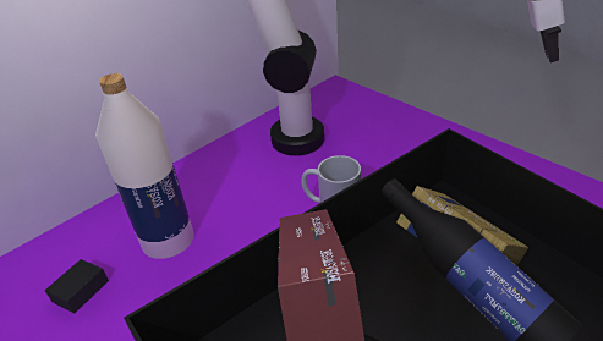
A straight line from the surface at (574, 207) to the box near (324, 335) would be 50.8 cm long.
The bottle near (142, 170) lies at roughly 71.2 cm from the camera.
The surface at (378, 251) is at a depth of 79.3 cm.
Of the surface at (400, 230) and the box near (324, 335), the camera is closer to the box near (324, 335).
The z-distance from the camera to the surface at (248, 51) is 105.2 cm.
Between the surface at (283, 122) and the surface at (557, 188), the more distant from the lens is the surface at (283, 122).
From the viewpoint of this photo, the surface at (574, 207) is 70.0 cm away.
